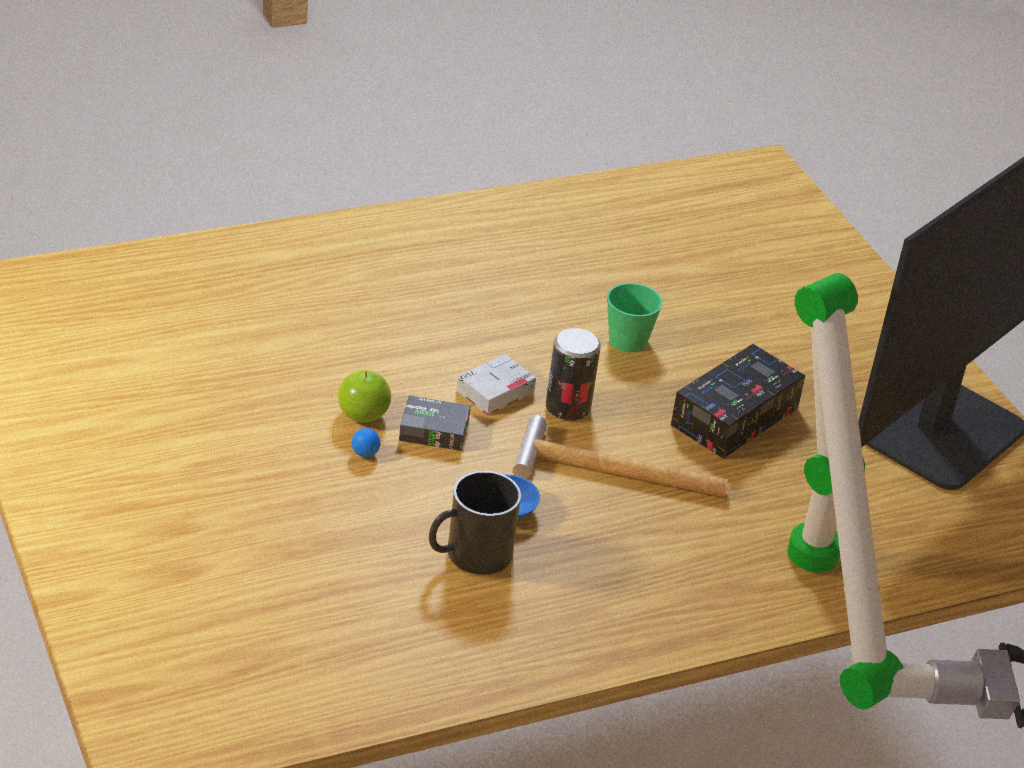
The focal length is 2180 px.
**Question:** Which of the box @ (434, 423) and the surface at (38, 766) is at the greater distance from the camera?
(A) the box @ (434, 423) (B) the surface at (38, 766)
**Answer:** (B)

**Question:** how far between the can @ (572, 374) and the surface at (900, 398)
(A) 0.73 m (B) 0.28 m (C) 0.45 m
**Answer:** (C)

**Question:** Depth reading at the mug @ (480, 523)?
(A) 5.43 m (B) 2.79 m
**Answer:** (B)

**Question:** I'd like to know the distance between the mug @ (480, 523) and the surface at (57, 611).
(A) 0.25 m (B) 0.54 m
**Answer:** (B)

**Question:** Find the depth of the surface at (492, 485).
(A) 1.64 m (B) 2.86 m
**Answer:** (B)

